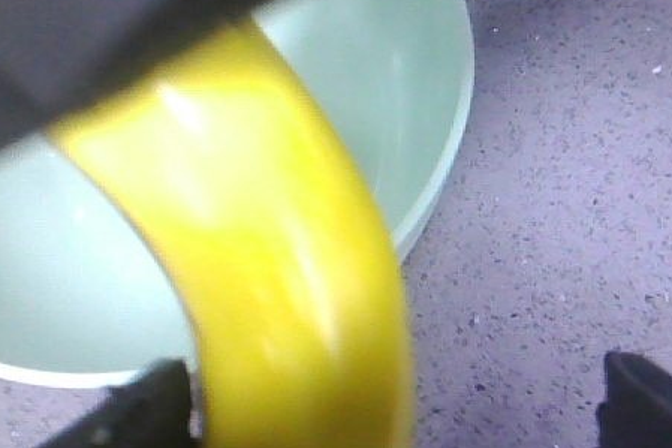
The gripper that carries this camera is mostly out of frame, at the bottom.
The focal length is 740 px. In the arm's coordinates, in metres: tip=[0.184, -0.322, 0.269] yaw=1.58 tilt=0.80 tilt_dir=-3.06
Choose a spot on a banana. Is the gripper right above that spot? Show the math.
Banana: at (289, 325)
Where the gripper would land: (392, 445)
Offset right in the picture ≈ -0.013 m
Offset up in the picture ≈ 0.011 m
Picture right, in the arm's axes = (cos(yaw), sin(yaw)) = (cos(1.58), sin(1.58)) = (-0.009, 1.000)
Picture up, in the arm's axes = (-sin(yaw), cos(yaw)) = (-1.000, -0.009)
Move = offset right × picture right + offset up × picture up = -0.013 × (-0.009, 1.000) + 0.011 × (-1.000, -0.009) = (-0.011, -0.013) m
Goal = tip + move = (0.184, -0.322) + (-0.011, -0.013) = (0.173, -0.335) m
Length of the move = √((-0.011)² + (-0.013)²) = 0.017 m
Lined up (within 0.02 m)? 0.017 < 0.02, so yes
